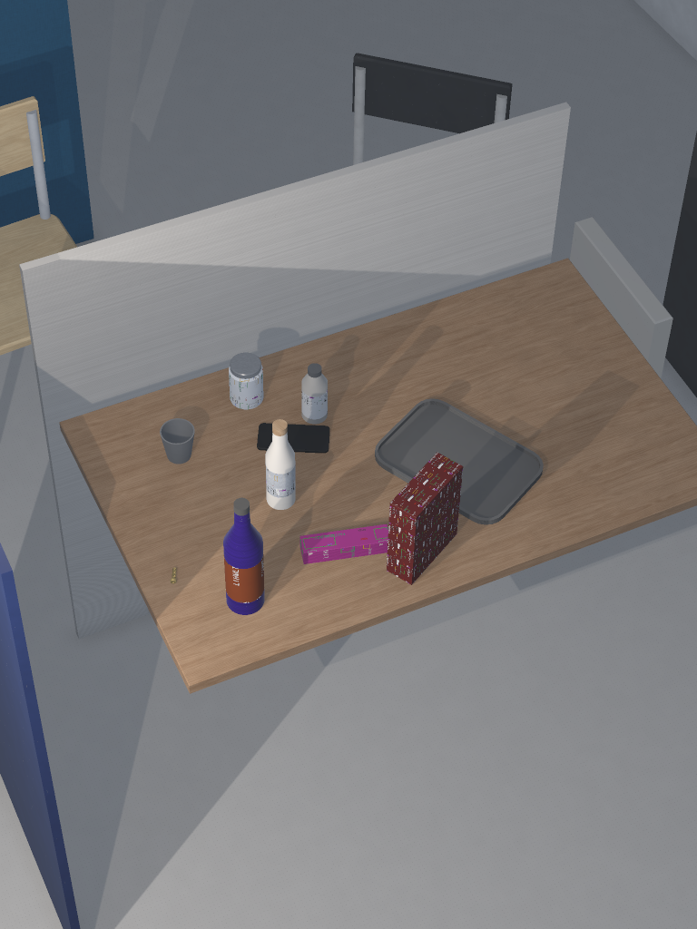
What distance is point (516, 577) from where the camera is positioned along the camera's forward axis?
5.086 metres

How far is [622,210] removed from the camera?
6002 millimetres

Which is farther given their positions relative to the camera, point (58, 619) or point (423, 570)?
point (58, 619)

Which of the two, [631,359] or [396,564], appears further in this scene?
[631,359]

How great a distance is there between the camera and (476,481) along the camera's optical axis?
13.473 feet

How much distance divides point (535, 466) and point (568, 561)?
1.034 metres

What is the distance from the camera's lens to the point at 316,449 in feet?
13.614

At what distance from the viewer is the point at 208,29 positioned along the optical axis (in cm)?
654.4

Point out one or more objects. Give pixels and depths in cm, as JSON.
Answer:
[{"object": "box", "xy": [344, 543], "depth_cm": 395.0}]

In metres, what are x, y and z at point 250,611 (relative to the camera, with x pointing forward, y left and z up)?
(3.872, 0.192, -0.289)

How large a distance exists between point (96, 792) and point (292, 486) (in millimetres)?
1084

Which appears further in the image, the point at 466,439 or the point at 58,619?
the point at 58,619

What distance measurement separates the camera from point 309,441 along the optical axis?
13.661 ft

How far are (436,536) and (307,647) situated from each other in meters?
0.342

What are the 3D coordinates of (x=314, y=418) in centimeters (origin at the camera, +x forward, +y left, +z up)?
(419.3, 7.3, 9.8)

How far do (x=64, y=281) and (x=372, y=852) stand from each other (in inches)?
59.91

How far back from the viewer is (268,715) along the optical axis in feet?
15.751

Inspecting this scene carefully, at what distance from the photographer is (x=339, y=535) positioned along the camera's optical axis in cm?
396.3
